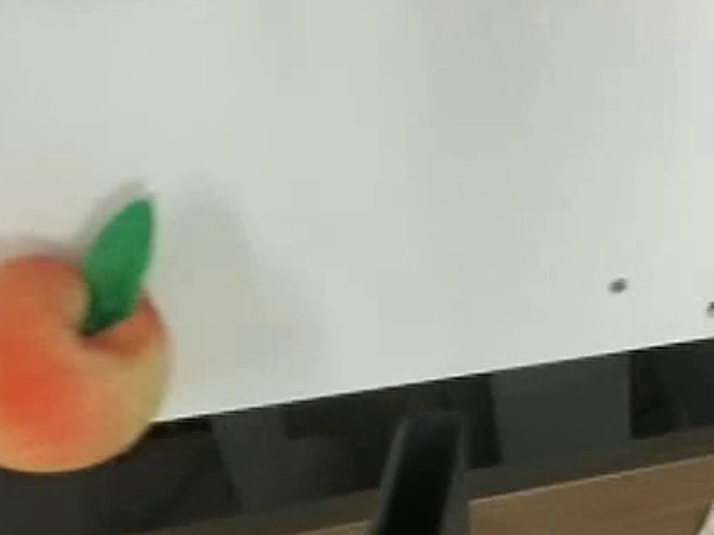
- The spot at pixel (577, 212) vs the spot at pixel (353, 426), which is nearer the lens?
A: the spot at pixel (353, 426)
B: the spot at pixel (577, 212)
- B
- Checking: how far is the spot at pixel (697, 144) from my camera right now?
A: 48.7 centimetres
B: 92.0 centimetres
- A
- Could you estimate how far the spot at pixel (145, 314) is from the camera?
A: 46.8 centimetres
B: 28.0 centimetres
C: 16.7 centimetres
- A
